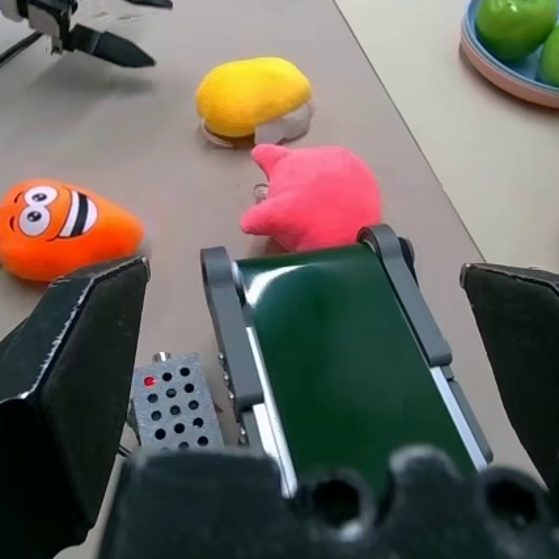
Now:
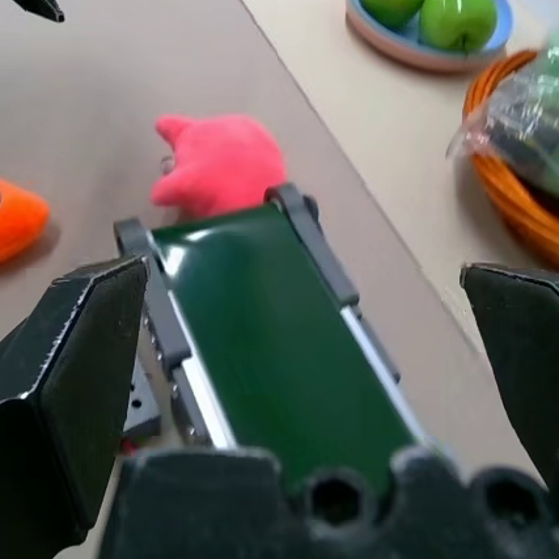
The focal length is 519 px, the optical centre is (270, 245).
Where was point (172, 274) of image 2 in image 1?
[253, 308]
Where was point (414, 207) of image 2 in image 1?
[521, 258]
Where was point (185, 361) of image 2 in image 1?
[256, 406]
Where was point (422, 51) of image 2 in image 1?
[542, 89]
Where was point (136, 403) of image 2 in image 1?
[204, 439]
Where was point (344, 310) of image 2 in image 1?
[434, 369]
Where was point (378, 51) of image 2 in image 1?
[494, 87]
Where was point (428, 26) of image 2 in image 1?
[551, 62]
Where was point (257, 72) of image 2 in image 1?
[361, 104]
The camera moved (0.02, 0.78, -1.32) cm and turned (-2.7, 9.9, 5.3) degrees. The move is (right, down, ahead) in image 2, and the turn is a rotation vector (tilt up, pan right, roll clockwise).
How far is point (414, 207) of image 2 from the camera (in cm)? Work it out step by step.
Match in image 1: (521, 258)
Lens distortion: small
Without the rotation = (521, 258) rotated by (2.7, -9.9, -5.3) degrees = (417, 216)
Shift in y = 216 - 207 = 9 px, too small to triangulate
Depth by eye ≈ 42.0 cm
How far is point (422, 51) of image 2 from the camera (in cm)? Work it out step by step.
Match in image 1: (542, 89)
Lens distortion: small
Without the rotation = (542, 89) rotated by (2.7, -9.9, -5.3) degrees = (424, 54)
Shift in y = 54 - 51 = 3 px, too small to triangulate
Depth by eye ≈ 51.4 cm
